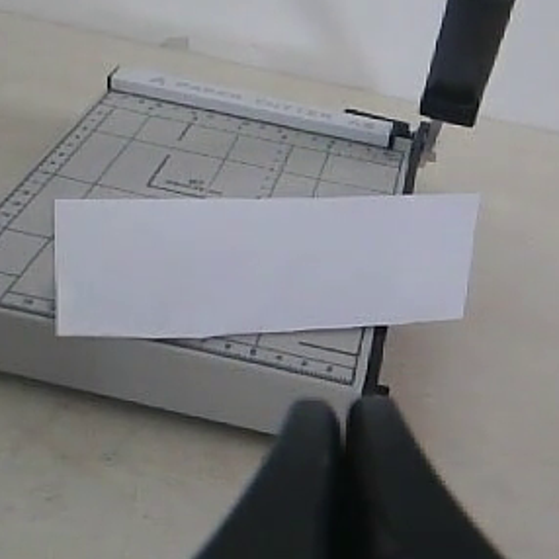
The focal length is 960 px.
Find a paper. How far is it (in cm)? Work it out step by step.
Location: (149, 268)
Opposite edges: (57, 269), (470, 264)
Size in pixels = sqrt((470 - 57)^2 + (269 - 264)^2) = 413 px
True size ≈ 18.0 cm
Distance = focal length * true size / size in pixels = 960 * 18.0 / 413 = 41.8 cm
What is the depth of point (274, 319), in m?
0.388
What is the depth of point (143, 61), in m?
0.679
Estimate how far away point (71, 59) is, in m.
0.663
